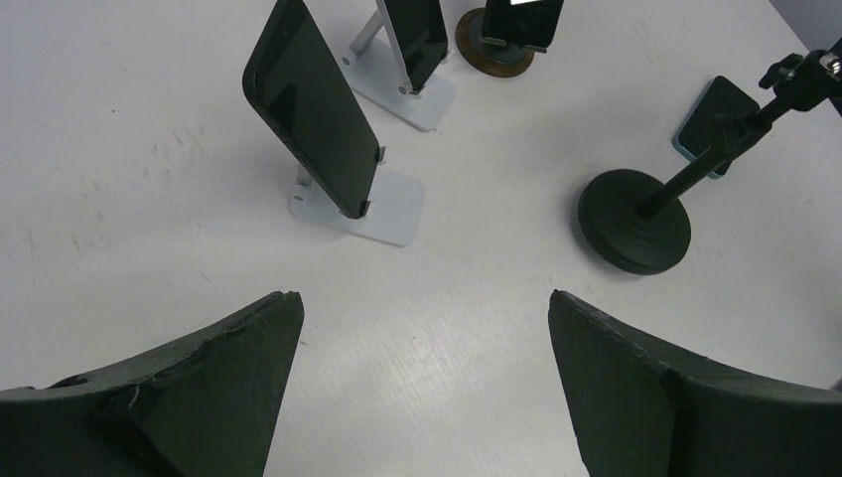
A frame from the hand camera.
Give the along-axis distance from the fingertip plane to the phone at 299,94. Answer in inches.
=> Estimated 4.8 in.
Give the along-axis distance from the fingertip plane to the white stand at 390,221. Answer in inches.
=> Estimated 6.9 in.
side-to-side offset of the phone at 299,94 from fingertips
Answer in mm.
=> 66 mm to the left.
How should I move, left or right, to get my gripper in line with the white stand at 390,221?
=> Left, that's it.
